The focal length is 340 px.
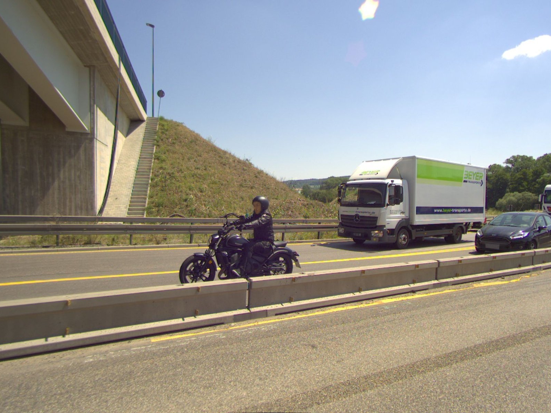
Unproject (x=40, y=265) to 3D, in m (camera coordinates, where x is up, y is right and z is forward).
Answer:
(-1.21, -4.97, 7.17)

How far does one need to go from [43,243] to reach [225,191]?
11308 millimetres

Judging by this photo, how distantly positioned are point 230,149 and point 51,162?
1382 centimetres

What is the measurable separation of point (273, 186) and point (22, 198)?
14.1 m

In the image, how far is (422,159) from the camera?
519 inches

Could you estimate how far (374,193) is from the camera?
47.3 feet

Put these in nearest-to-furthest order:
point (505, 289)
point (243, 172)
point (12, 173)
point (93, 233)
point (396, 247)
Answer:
point (505, 289)
point (93, 233)
point (396, 247)
point (12, 173)
point (243, 172)

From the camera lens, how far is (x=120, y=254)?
8846 mm

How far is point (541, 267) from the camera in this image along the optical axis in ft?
28.6

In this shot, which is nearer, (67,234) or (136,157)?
(67,234)

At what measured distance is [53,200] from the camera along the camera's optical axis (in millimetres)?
14348

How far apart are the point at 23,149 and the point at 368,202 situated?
14.0m

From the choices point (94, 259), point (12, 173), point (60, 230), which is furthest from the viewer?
point (12, 173)

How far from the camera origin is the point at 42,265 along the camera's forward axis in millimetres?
7067

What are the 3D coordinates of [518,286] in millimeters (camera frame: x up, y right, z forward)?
(-1487, 4676, 6513)

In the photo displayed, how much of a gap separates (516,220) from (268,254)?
11.9 meters

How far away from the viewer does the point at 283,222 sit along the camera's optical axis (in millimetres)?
6343

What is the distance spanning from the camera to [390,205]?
1236cm

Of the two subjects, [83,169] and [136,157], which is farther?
[136,157]

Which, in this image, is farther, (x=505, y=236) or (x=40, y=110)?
(x=40, y=110)

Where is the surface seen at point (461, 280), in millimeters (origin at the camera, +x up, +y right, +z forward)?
(-1433, 3748, 6791)

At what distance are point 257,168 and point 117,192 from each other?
1041 centimetres

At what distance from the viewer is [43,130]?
14114 millimetres
